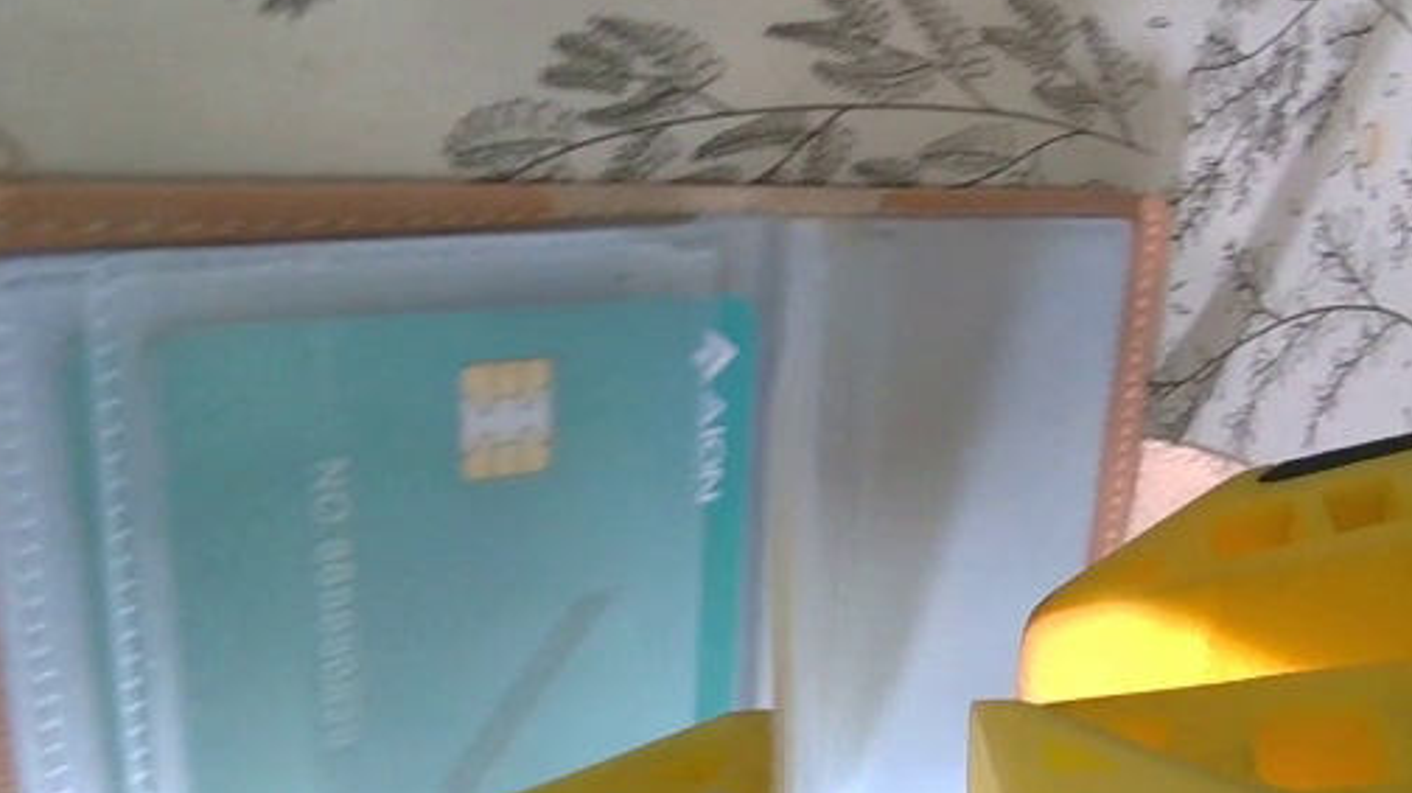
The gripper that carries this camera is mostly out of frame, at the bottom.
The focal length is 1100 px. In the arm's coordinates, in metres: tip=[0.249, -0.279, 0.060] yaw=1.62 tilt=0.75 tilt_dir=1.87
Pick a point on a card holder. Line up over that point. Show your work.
Card holder: at (953, 346)
Spot straight below the gripper: (629, 590)
Offset right in the picture ≈ 0.052 m
Offset up in the picture ≈ 0.018 m
Picture right, in the arm's axes = (cos(yaw), sin(yaw)) = (cos(1.62), sin(1.62)) = (-0.049, 0.999)
Picture up, in the arm's axes = (-sin(yaw), cos(yaw)) = (-0.999, -0.049)
Move = offset right × picture right + offset up × picture up = 0.052 × (-0.049, 0.999) + 0.018 × (-0.999, -0.049) = (-0.021, 0.051) m
Target = tip + move = (0.249, -0.279) + (-0.021, 0.051) = (0.228, -0.228) m
Length of the move = √((-0.021)² + 0.051²) = 0.055 m
Already lined up (within 0.02 m)? 0.055 ≥ 0.02, so no
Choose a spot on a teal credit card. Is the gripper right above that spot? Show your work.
Teal credit card: at (455, 528)
Spot straight below the gripper: (629, 590)
Offset right in the picture ≈ -0.018 m
Offset up in the picture ≈ 0.013 m
Picture right, in the arm's axes = (cos(yaw), sin(yaw)) = (cos(1.62), sin(1.62)) = (-0.049, 0.999)
Picture up, in the arm's axes = (-sin(yaw), cos(yaw)) = (-0.999, -0.049)
Move = offset right × picture right + offset up × picture up = -0.018 × (-0.049, 0.999) + 0.013 × (-0.999, -0.049) = (-0.012, -0.019) m
Target = tip + move = (0.249, -0.279) + (-0.012, -0.019) = (0.237, -0.298) m
Length of the move = √((-0.012)² + (-0.019)²) = 0.022 m
Lined up (within 0.02 m)? 0.022 ≥ 0.02, so no
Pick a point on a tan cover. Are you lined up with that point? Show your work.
Tan cover: at (1, 217)
Spot straight below the gripper: (629, 590)
Offset right in the picture ≈ -0.049 m
Offset up in the picture ≈ 0.047 m
Picture right, in the arm's axes = (cos(yaw), sin(yaw)) = (cos(1.62), sin(1.62)) = (-0.049, 0.999)
Picture up, in the arm's axes = (-sin(yaw), cos(yaw)) = (-0.999, -0.049)
Move = offset right × picture right + offset up × picture up = -0.049 × (-0.049, 0.999) + 0.047 × (-0.999, -0.049) = (-0.045, -0.051) m
Target = tip + move = (0.249, -0.279) + (-0.045, -0.051) = (0.204, -0.330) m
Length of the move = √((-0.045)² + (-0.051)²) = 0.068 m
Lined up (within 0.02 m)? 0.068 ≥ 0.02, so no
